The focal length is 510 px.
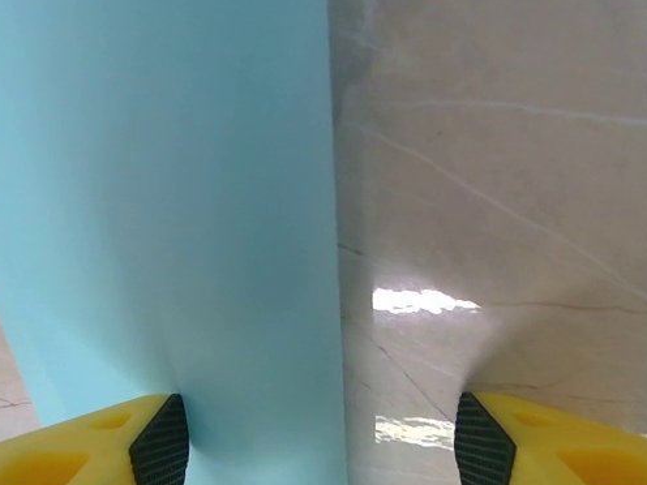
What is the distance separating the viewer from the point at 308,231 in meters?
0.085

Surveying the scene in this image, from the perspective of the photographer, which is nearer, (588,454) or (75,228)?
(588,454)

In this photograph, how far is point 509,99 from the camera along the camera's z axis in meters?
0.067

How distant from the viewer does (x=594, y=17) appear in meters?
0.060

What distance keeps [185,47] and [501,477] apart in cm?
7.7

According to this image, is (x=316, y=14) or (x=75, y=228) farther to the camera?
(x=75, y=228)

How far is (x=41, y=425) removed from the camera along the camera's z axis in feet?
0.472

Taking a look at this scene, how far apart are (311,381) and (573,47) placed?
0.237 feet

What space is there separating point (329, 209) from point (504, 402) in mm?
42

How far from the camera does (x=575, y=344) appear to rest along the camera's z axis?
82 millimetres

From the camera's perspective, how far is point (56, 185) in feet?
0.315

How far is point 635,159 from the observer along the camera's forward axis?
0.218ft

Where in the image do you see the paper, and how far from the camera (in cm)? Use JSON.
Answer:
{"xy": [136, 172], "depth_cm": 8.8}

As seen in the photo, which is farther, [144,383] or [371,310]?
[144,383]

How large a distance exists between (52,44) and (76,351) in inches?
2.76

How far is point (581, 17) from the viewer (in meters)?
0.061

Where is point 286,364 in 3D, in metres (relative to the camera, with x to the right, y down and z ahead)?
(-0.007, 0.024, 0.100)

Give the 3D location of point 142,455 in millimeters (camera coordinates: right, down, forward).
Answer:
(-26, 30, 73)
